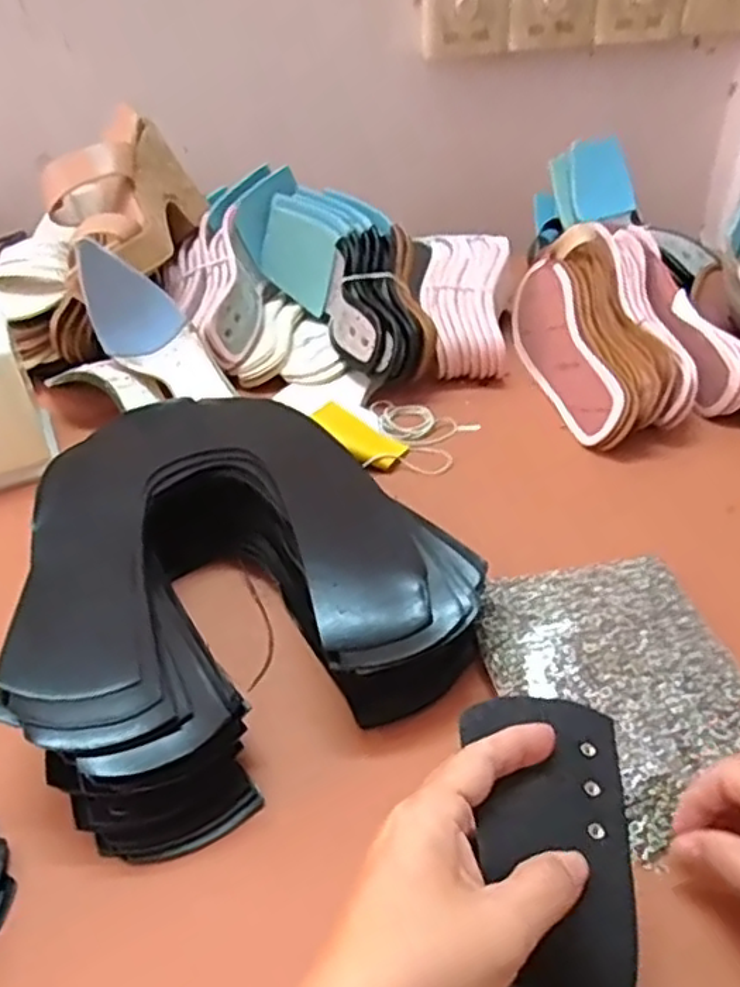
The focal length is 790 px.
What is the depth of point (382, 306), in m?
0.671
